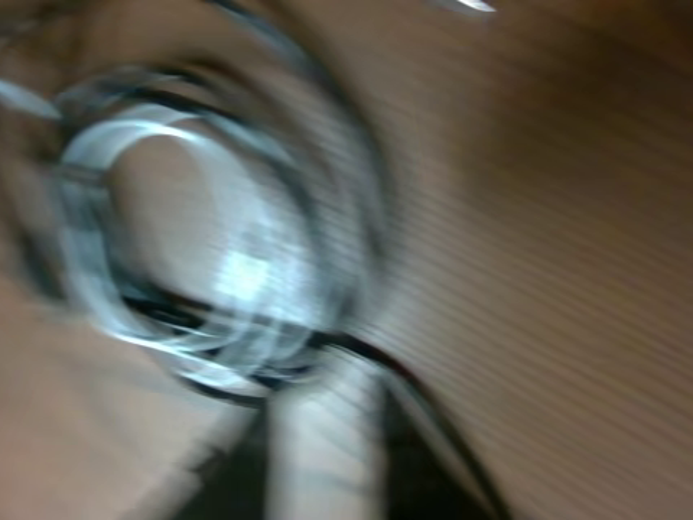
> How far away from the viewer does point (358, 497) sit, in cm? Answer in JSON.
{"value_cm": 20.7}
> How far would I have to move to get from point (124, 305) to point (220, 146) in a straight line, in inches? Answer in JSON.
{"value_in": 3.4}
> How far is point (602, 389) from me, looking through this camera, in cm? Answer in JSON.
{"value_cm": 16.8}
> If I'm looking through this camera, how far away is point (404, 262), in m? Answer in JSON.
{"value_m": 0.168}
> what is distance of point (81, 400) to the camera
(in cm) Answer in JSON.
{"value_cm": 22.5}
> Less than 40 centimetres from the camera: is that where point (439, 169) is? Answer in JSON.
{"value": true}
